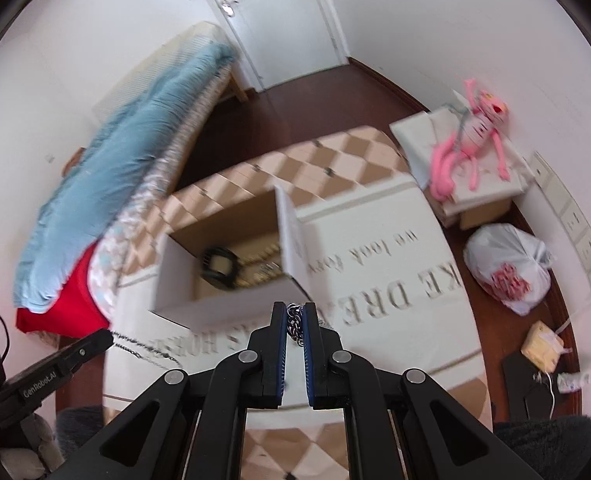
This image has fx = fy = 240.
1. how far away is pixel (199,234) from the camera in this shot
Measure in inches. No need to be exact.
About 12 in from the camera.
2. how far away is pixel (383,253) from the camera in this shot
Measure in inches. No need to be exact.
About 10 in from the camera.
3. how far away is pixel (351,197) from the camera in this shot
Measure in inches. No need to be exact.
About 12 in from the camera.
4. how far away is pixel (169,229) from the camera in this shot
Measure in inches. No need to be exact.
About 17 in from the camera.
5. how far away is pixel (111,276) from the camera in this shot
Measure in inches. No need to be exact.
About 17 in from the camera.
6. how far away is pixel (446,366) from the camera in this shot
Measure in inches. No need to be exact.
About 7 in from the camera.
